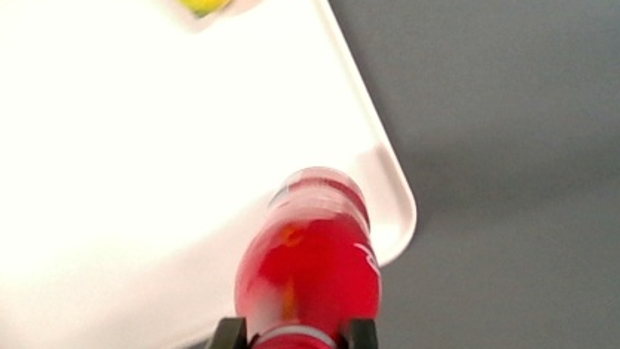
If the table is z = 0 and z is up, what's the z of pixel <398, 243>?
Approx. 0.000 m.
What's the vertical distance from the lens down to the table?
Approx. 0.361 m.
